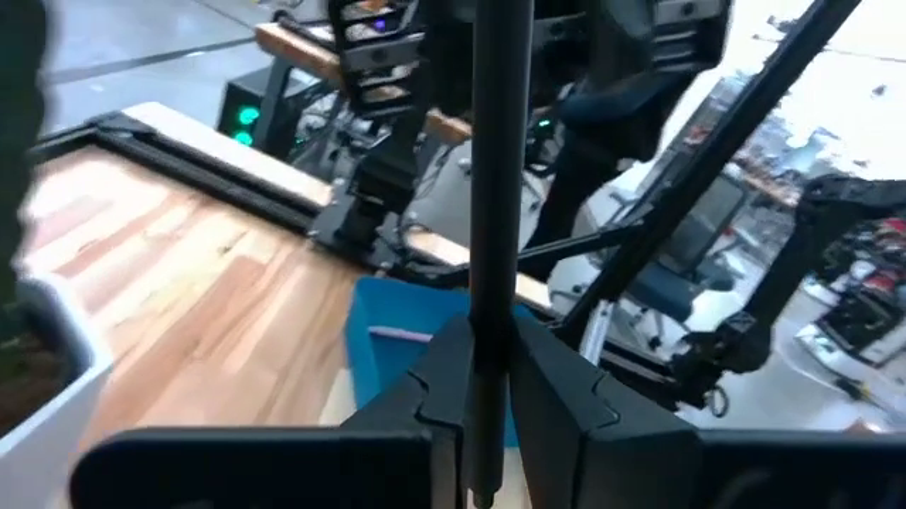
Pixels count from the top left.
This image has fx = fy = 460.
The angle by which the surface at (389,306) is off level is 82°.
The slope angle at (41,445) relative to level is 88°.
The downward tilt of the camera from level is 29°.
